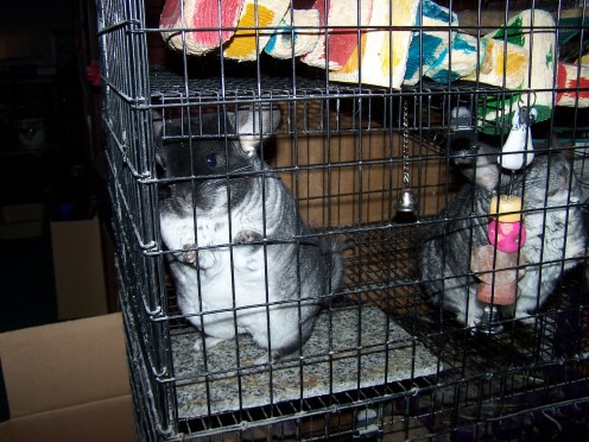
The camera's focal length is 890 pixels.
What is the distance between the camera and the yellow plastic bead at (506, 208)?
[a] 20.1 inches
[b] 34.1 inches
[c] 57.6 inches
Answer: b
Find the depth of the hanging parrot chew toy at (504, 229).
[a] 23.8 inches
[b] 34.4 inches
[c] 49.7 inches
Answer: b
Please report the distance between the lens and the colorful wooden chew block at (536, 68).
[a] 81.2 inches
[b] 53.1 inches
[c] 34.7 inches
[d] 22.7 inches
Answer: c
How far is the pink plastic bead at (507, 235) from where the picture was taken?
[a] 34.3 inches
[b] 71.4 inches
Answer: a
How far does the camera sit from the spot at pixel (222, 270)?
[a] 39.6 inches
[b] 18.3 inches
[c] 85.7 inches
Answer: a
